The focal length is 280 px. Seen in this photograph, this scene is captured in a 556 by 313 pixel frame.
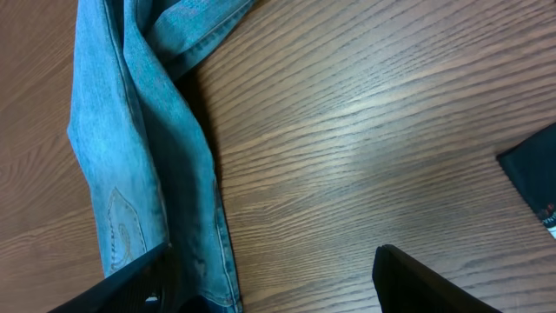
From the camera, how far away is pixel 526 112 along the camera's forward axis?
0.696 feet

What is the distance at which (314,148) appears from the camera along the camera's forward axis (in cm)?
27.9

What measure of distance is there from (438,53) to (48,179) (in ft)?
1.848

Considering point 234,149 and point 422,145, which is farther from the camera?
point 234,149

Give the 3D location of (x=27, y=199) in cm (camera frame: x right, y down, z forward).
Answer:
(-42.8, 7.6, 48.1)

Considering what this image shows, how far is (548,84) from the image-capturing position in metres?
0.206

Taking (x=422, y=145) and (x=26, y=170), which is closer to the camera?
(x=422, y=145)

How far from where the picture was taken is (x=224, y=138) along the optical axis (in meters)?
0.317

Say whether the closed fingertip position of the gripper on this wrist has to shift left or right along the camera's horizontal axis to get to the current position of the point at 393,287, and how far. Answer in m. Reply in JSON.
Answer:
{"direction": "right", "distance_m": 0.034}

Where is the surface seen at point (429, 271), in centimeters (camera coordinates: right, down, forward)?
(4.0, 3.0, 7.2)

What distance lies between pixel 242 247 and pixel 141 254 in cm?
11.3

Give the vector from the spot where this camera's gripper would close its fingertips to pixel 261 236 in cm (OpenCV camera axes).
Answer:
(-1.6, 5.6, 21.8)

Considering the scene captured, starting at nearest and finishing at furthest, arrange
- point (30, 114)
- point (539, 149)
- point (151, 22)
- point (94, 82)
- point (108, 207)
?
point (539, 149), point (151, 22), point (94, 82), point (108, 207), point (30, 114)

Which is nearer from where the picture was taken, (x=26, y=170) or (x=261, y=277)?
(x=261, y=277)

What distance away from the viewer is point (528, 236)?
0.220 metres

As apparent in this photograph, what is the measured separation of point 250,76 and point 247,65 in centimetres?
1.2

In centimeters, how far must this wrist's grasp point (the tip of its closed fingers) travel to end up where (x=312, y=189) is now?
19.3

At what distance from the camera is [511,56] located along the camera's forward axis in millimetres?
212

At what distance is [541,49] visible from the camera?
20.5cm

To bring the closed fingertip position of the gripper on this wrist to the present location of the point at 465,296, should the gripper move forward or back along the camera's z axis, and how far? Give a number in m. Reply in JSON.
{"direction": "back", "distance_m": 0.035}

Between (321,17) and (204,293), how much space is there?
0.321 m

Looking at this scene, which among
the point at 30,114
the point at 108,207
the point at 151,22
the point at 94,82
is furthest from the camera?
the point at 30,114

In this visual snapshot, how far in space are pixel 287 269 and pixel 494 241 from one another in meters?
0.191

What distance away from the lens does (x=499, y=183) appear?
0.224 metres

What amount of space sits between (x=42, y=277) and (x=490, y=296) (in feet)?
2.134

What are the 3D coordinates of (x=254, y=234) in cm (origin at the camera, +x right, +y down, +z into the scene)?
(-2.4, 8.8, 31.6)

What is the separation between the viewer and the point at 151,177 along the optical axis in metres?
0.275
